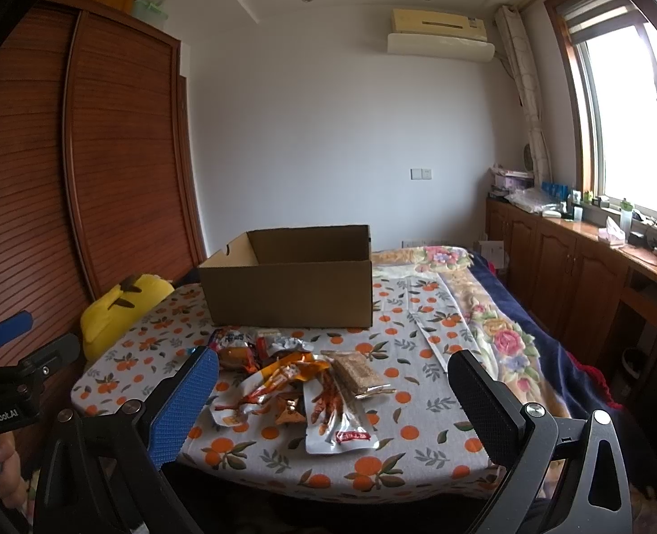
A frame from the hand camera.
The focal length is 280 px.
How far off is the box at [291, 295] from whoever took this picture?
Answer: 17.6 inches.
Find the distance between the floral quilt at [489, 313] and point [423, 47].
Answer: 77.2 inches.
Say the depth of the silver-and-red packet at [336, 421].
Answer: 10.5 inches.
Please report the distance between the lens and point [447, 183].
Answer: 80.3 inches.
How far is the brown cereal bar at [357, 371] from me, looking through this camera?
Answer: 12.8 inches.
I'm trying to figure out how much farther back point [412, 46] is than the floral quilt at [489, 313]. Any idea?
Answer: 26.2 inches.
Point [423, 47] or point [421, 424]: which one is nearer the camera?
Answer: Point [421, 424].
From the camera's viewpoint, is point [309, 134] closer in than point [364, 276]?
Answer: No.
